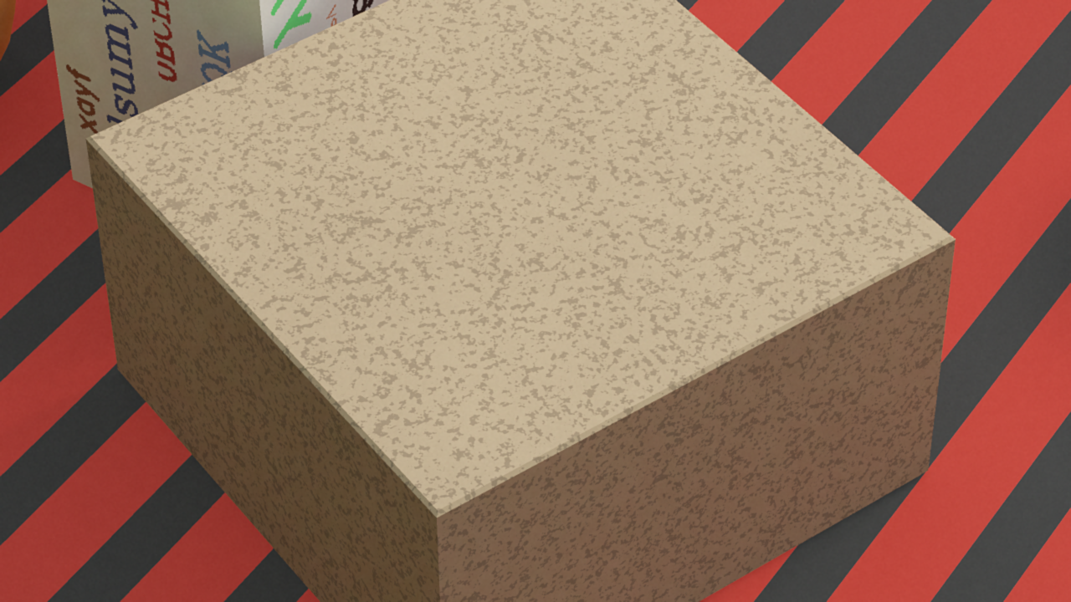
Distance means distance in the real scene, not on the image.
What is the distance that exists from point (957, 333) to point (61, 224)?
8.32 inches

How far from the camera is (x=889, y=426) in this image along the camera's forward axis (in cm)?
69.2

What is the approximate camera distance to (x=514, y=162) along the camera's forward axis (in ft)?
2.230

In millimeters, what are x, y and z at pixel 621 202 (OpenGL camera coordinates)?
(18, 20, -671)

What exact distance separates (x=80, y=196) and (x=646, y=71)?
0.155m

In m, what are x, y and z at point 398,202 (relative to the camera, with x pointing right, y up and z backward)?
(-0.028, 0.020, -0.671)

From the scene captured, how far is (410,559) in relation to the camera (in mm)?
633

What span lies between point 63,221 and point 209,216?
112 millimetres

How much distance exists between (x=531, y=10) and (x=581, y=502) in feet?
0.421

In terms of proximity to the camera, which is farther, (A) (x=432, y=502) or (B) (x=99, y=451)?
(B) (x=99, y=451)

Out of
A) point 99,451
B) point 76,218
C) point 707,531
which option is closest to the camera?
point 707,531

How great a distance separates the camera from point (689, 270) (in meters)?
0.657

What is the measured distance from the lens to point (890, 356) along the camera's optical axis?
676mm

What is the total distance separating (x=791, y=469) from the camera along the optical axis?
2.226ft

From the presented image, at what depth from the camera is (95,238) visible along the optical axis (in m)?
0.768

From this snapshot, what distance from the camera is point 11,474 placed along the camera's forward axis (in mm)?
715

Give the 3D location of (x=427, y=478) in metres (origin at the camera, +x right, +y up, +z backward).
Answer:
(-0.020, -0.034, -0.618)

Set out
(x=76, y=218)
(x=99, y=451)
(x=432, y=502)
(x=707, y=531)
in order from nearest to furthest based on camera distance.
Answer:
(x=432, y=502) → (x=707, y=531) → (x=99, y=451) → (x=76, y=218)

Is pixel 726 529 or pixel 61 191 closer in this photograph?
pixel 726 529

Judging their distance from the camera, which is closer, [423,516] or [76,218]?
[423,516]

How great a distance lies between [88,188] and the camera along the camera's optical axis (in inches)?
30.71

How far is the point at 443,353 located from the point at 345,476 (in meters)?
0.031

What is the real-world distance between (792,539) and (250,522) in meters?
0.117
